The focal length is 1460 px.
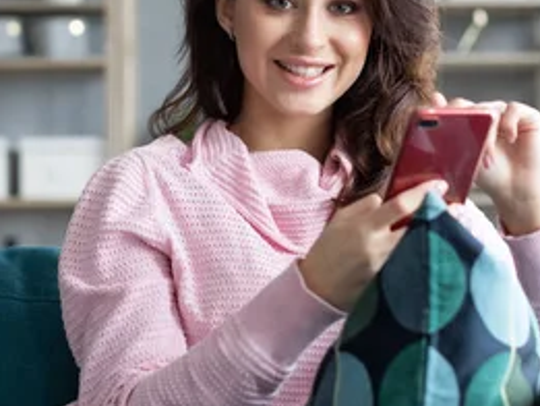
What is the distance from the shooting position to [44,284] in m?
1.87

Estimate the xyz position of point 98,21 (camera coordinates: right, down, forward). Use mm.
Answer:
(-537, -566, 4550)

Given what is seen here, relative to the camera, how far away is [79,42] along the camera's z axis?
4.45 metres

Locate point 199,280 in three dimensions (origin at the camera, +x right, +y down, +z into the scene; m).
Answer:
(-0.08, 0.09, 1.68)

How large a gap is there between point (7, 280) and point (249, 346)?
1.79 ft

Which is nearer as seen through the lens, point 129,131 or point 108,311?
point 108,311

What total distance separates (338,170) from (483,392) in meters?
0.58

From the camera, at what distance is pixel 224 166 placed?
1.77 m

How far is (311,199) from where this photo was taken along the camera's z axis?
1752 mm

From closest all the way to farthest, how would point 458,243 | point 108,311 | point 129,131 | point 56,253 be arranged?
point 458,243 < point 108,311 < point 56,253 < point 129,131

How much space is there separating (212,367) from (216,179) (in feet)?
1.23

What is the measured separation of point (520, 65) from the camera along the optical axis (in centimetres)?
431

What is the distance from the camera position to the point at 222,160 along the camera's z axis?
1.78 metres

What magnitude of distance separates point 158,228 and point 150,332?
0.46ft

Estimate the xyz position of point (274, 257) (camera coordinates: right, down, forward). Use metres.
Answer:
(0.00, 0.06, 1.68)

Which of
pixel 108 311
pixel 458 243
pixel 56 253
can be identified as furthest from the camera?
pixel 56 253

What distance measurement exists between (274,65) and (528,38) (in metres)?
2.82

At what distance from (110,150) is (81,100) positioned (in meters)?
0.28

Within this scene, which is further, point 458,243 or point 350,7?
point 350,7

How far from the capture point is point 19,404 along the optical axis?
180 cm

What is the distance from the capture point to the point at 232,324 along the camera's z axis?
1432 mm

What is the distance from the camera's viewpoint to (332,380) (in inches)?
51.8

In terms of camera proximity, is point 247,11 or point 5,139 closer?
point 247,11
